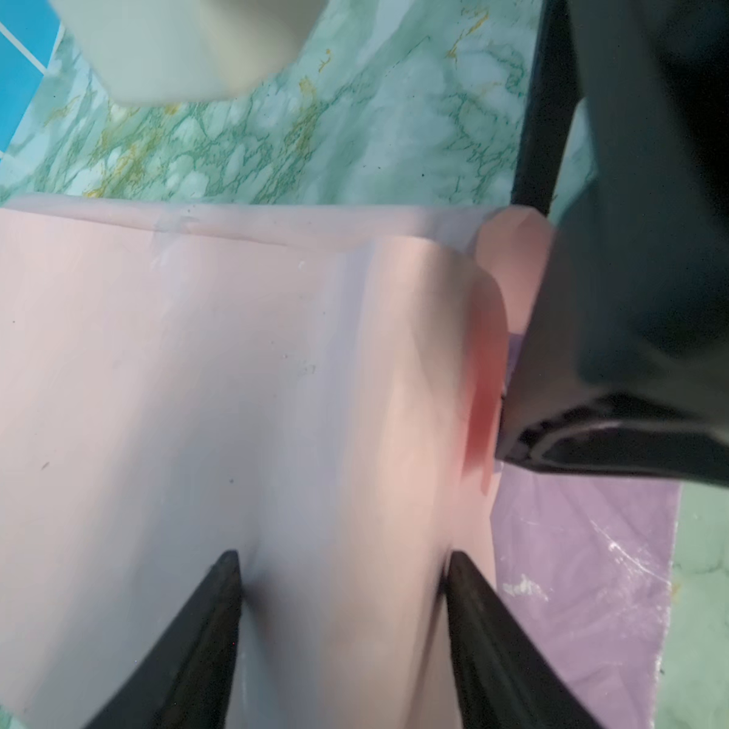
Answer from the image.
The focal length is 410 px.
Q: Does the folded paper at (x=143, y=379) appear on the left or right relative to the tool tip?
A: Left.
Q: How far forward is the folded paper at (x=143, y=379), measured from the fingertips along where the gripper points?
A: Around 4.1 cm.
